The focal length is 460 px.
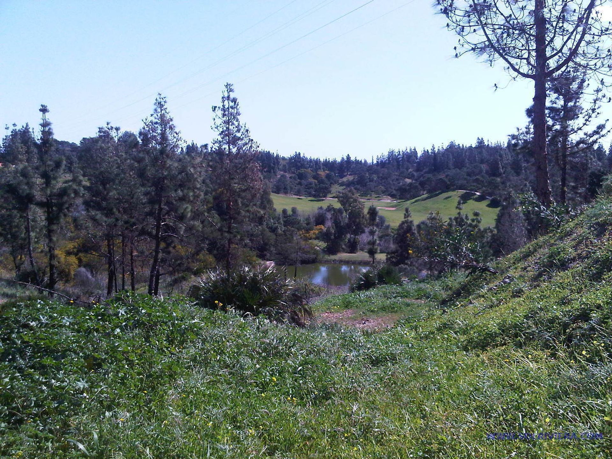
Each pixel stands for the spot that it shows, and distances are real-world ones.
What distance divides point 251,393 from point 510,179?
181 ft

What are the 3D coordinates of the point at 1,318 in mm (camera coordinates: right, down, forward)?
(-3040, 888, 4594)

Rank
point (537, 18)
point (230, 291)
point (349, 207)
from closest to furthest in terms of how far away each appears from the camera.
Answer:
point (230, 291), point (537, 18), point (349, 207)

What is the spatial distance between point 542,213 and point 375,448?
386 inches

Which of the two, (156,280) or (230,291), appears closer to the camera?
(230,291)

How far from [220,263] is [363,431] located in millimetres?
28710

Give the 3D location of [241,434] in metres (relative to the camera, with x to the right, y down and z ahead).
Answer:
(-0.47, 1.49, 3.34)

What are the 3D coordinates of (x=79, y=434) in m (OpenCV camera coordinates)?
(-1.53, 1.38, 3.10)

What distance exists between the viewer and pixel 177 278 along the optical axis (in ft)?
100

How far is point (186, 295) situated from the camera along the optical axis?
972 centimetres

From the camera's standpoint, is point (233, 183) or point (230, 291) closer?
point (230, 291)

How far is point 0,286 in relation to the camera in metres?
24.2

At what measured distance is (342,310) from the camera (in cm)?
1314

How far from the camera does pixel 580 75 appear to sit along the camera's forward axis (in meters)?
13.6

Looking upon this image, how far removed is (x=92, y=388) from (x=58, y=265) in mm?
31272

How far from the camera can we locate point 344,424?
3553 millimetres

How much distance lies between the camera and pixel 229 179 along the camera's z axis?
27188mm

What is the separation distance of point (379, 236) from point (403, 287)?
35.0m

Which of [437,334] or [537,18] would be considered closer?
[437,334]

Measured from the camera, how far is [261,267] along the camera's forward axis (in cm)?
1057

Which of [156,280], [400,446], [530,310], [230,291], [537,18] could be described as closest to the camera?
[400,446]

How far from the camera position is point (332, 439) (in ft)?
11.0

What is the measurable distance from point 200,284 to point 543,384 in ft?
25.1
